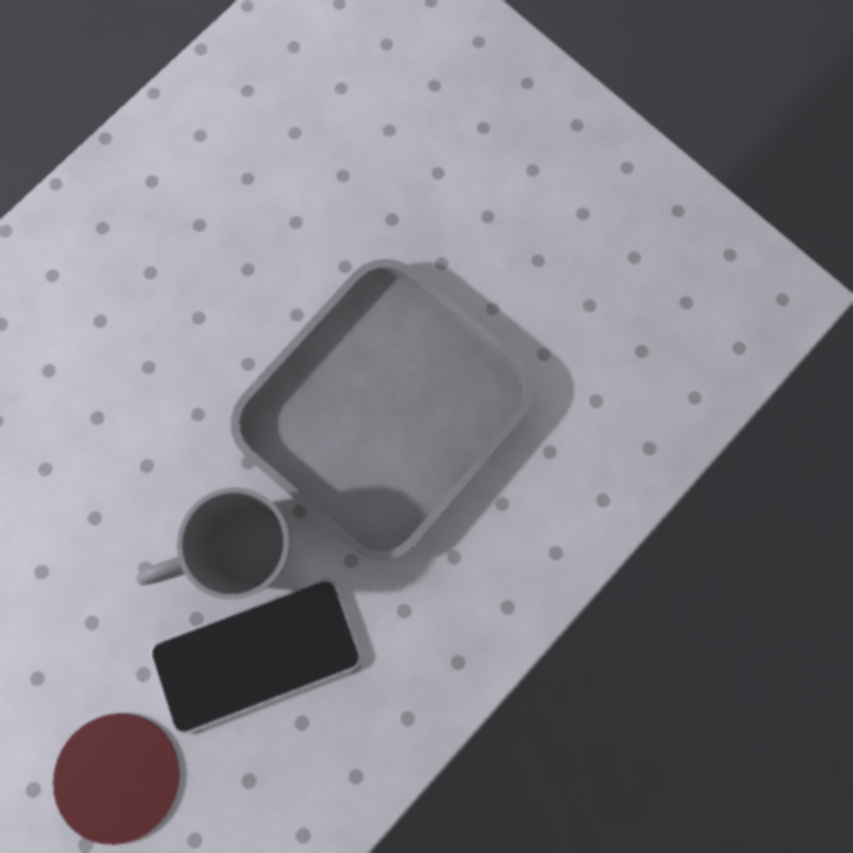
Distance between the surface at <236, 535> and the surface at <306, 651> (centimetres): 10.2
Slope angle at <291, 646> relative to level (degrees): 0
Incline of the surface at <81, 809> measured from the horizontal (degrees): 0
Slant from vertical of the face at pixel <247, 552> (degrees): 90
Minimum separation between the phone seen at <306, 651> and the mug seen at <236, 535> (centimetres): 1.0
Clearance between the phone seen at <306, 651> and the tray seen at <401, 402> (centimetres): 2.7
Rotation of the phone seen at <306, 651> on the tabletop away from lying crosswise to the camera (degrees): 21
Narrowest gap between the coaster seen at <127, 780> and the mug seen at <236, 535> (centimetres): 10.0
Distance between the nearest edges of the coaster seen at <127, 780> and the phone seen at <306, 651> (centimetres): 0.9
